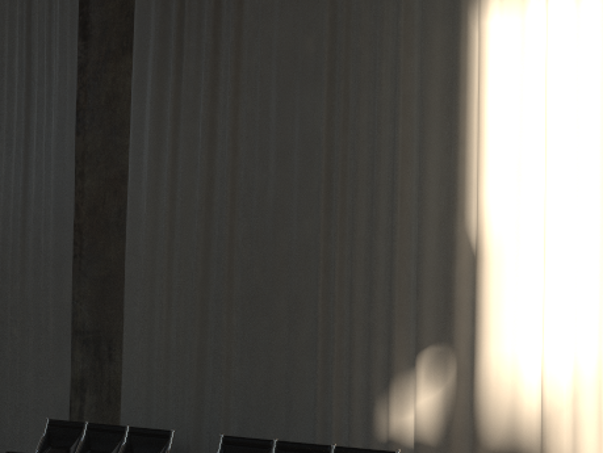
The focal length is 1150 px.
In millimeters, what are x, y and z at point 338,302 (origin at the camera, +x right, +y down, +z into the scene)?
(302, 629, 9466)

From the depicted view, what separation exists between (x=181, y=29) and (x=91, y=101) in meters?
1.66

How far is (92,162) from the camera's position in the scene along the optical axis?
12.2m

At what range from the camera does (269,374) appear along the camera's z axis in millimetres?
9936

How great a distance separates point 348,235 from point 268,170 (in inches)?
44.0

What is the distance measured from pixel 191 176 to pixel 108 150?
1.53 metres

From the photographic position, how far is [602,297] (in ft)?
25.9

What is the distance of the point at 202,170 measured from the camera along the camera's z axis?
35.1 feet

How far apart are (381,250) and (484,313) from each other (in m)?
1.13

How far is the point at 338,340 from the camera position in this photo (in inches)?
371

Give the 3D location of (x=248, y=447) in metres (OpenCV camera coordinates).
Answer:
(-0.41, 1.74, 9.00)

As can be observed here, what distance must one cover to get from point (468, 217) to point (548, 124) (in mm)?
965

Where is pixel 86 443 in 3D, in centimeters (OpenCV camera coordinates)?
(-195, 197, 1035)

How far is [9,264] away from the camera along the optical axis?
1274cm

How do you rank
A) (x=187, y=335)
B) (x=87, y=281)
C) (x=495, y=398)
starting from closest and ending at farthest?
(x=495, y=398), (x=187, y=335), (x=87, y=281)

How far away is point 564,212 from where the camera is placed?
26.9ft

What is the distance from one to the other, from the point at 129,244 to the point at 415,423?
153 inches

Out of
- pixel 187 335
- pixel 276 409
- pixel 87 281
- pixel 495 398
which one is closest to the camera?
pixel 495 398

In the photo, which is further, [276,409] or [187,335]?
[187,335]

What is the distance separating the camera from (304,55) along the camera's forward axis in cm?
1002

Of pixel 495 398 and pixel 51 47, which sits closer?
pixel 495 398

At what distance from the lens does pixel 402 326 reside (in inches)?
356

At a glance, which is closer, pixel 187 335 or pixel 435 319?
pixel 435 319
